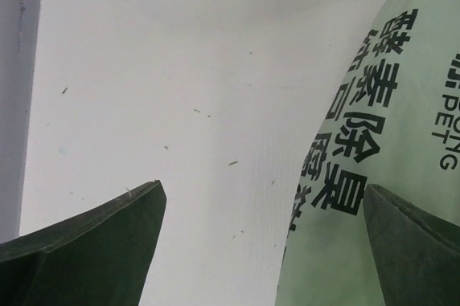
The left-right offset of the bag at column 404, row 140 with respect to the end effector is 62 mm to the right.
The distance from the camera to the bag at column 404, row 140 is 155 mm.
